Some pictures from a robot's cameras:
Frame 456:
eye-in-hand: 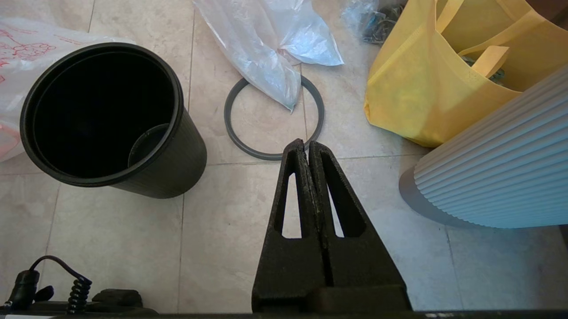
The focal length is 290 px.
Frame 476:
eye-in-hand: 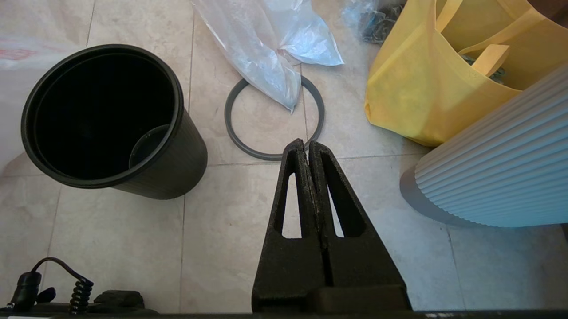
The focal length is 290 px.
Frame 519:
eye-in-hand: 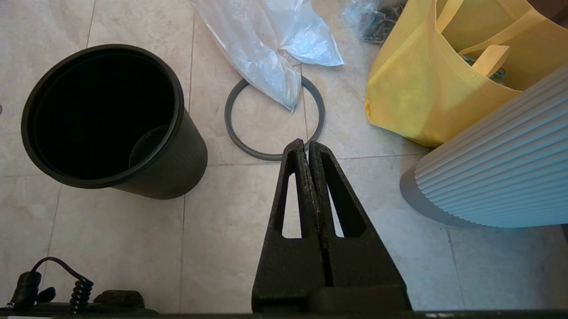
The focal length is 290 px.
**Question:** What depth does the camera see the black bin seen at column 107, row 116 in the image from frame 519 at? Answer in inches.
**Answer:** 23.7 inches

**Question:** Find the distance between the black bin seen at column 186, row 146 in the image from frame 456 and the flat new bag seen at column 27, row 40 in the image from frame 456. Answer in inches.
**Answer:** 23.8 inches

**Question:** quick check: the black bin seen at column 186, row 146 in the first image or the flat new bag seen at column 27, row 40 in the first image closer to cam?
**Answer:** the black bin

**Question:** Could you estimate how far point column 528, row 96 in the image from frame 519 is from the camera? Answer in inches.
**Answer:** 13.0 inches

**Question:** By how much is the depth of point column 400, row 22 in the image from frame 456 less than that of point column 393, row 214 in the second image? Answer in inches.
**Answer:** 4.3 inches

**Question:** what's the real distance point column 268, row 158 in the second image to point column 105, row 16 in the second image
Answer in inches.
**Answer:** 26.6 inches

